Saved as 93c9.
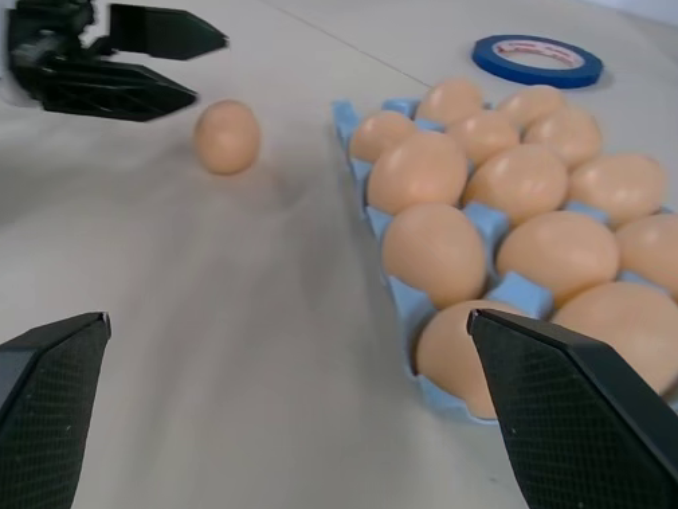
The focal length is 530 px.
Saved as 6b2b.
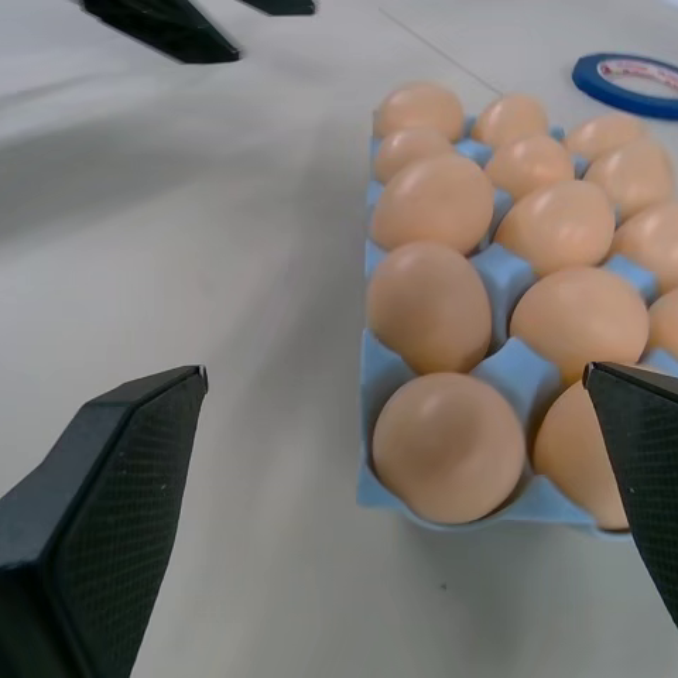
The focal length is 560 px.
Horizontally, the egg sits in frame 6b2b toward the right.
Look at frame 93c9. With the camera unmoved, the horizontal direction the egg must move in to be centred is right.
